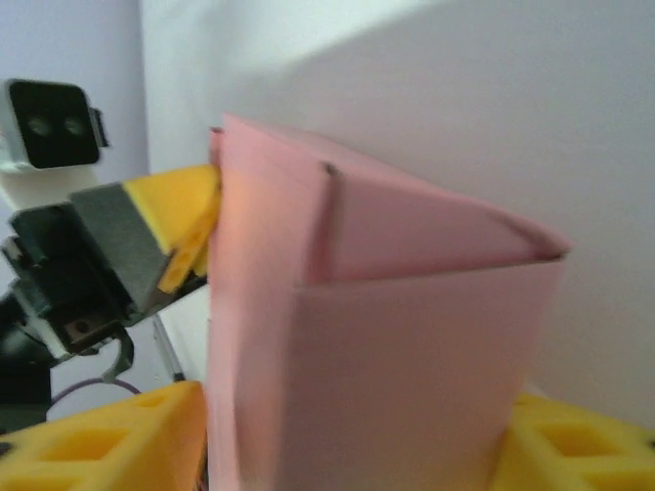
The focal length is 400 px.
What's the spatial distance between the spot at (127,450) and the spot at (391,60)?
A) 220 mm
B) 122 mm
B
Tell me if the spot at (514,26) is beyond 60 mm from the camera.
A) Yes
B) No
A
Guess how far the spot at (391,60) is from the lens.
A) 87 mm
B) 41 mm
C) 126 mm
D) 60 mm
C
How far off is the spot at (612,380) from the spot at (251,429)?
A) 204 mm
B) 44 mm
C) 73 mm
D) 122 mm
C
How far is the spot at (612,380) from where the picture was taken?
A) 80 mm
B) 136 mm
A
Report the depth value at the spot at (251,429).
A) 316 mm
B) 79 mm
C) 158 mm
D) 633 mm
B
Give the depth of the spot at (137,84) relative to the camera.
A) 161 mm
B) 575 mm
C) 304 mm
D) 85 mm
B
